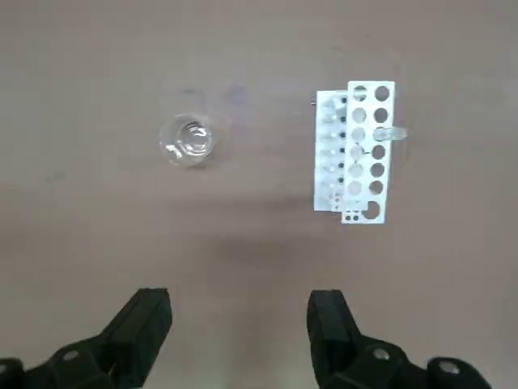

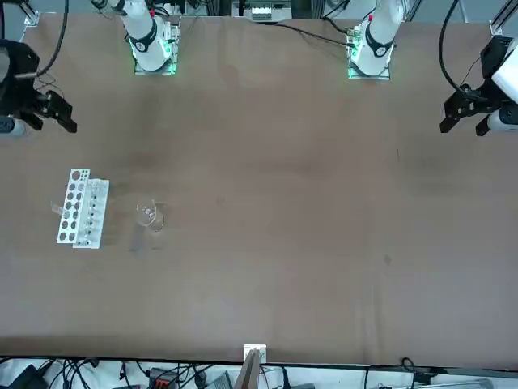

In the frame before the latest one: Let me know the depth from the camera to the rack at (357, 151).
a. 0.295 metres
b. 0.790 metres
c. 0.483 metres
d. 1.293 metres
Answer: c.
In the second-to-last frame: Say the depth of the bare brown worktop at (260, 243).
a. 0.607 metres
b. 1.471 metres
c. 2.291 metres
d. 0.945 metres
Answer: a.
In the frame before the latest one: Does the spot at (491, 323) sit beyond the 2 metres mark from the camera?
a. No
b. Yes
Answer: a.
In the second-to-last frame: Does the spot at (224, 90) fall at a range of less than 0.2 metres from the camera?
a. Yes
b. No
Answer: b.
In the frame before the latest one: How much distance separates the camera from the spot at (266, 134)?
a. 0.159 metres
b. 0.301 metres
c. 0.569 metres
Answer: c.
